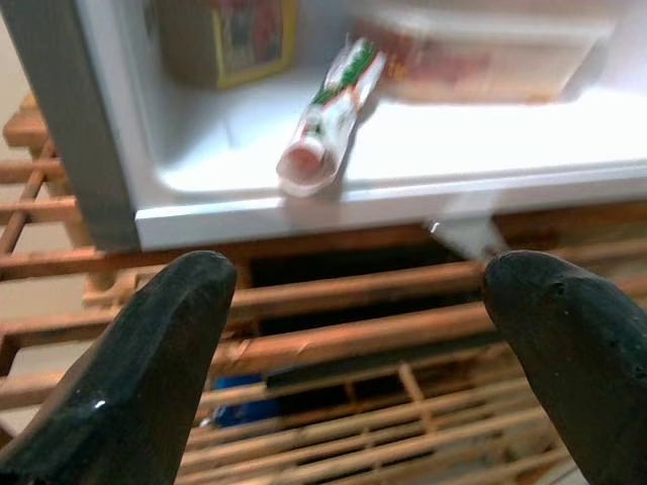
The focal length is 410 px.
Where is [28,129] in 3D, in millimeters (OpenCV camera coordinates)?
(-204, -75, 282)

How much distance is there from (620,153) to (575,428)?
23.6cm

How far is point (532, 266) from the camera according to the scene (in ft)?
0.278

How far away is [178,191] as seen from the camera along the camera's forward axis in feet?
0.605

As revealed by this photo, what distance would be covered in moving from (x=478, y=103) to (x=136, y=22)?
0.217 metres

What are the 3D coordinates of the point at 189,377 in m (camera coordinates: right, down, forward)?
(-0.024, 0.026, 0.075)

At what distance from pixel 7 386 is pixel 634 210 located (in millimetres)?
357

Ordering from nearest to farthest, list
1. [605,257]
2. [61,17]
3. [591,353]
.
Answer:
[591,353] < [61,17] < [605,257]

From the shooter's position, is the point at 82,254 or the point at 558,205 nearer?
the point at 82,254

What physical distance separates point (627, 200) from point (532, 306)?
251mm

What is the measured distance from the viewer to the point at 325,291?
19.2 centimetres

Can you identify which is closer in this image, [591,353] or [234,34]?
[591,353]

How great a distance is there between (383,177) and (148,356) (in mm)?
164

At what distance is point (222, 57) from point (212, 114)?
4.7cm

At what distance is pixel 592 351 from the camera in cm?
6.5

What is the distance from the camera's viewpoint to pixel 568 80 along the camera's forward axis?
301 mm

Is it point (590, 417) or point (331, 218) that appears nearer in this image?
point (590, 417)

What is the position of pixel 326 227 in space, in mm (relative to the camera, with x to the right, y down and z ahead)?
(2, -5, 213)

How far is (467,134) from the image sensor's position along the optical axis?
0.245 metres

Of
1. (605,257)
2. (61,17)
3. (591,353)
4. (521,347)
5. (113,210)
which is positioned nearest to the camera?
(591,353)

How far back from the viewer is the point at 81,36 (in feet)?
0.443

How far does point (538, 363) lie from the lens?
0.081m

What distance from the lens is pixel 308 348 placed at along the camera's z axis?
173mm
